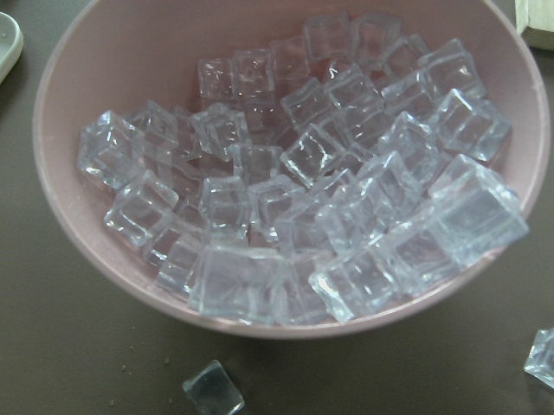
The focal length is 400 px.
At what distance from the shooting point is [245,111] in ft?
0.758

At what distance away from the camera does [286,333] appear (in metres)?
0.119

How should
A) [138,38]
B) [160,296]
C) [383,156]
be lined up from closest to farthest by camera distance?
[160,296]
[383,156]
[138,38]

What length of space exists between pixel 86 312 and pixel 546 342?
9.72 inches

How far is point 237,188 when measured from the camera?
0.202 m

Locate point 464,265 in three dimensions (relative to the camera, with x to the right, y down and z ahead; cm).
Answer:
(6.2, 1.9, 13.4)

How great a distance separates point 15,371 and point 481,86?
0.887 feet

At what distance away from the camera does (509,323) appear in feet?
0.704

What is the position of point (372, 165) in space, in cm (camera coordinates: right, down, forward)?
(4.3, -2.0, 18.3)

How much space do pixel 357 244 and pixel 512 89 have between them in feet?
0.305

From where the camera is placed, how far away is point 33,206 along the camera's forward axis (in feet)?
0.814

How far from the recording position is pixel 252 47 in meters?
0.237

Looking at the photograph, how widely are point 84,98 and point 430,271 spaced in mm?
165

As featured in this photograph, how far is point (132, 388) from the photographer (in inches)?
8.04

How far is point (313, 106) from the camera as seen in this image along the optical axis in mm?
218

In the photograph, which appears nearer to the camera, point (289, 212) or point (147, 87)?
point (289, 212)

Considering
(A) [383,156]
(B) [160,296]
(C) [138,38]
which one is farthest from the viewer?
(C) [138,38]

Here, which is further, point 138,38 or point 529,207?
point 138,38

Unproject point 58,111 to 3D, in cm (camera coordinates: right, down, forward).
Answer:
(-9.1, -4.1, 16.8)

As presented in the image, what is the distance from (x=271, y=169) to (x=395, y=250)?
0.089m

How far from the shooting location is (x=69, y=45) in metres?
0.176

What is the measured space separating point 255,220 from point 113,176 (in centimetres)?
6.6

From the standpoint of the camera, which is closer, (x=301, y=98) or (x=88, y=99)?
(x=88, y=99)
